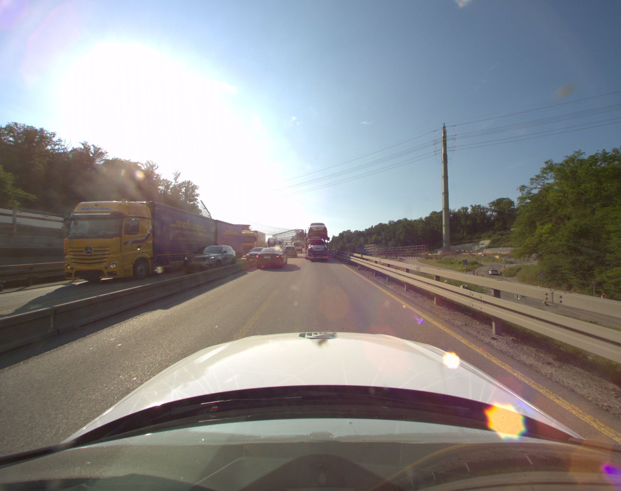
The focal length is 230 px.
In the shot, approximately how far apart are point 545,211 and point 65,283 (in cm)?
7713

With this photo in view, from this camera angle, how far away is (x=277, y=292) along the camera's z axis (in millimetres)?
7785

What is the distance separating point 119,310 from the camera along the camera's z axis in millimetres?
5428

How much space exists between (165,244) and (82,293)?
549 centimetres

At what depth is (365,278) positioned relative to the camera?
1052 cm

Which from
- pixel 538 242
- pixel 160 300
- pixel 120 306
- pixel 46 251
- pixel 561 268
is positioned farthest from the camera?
pixel 538 242

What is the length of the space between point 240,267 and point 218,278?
371 centimetres

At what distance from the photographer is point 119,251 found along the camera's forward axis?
10101mm

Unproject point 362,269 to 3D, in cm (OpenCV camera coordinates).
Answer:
(302, 156, 1471)

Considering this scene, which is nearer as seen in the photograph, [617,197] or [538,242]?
[617,197]

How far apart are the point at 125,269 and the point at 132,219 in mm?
2375

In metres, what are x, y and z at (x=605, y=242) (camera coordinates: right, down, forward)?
(39.03, -0.18, 31.21)

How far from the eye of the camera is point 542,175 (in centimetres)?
4845

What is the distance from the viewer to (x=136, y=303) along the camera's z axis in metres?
5.98

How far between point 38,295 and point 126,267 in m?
2.86

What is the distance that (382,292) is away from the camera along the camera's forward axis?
7.50m

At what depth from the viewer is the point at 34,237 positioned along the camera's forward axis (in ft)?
47.4

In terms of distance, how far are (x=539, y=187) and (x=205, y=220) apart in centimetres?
6575

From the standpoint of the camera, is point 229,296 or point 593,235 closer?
point 229,296

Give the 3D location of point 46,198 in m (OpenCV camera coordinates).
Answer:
(-88.32, -14.76, 76.48)

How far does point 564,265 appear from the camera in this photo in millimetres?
35250

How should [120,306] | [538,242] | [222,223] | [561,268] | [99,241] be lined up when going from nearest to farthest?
[120,306], [99,241], [222,223], [561,268], [538,242]

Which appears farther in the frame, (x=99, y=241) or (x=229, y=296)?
(x=99, y=241)
